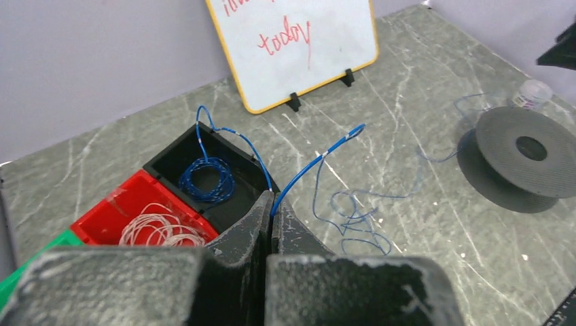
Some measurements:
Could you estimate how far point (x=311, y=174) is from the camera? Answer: Roughly 547 mm
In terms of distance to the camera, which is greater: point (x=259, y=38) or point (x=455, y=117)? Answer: Point (x=455, y=117)
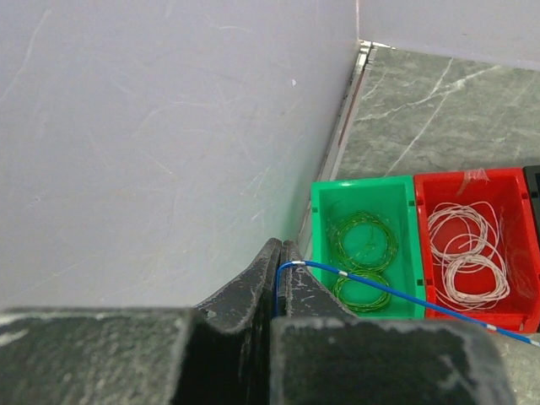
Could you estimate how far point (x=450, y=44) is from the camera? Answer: Roughly 524 mm
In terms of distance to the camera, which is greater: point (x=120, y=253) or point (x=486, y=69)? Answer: Point (x=486, y=69)
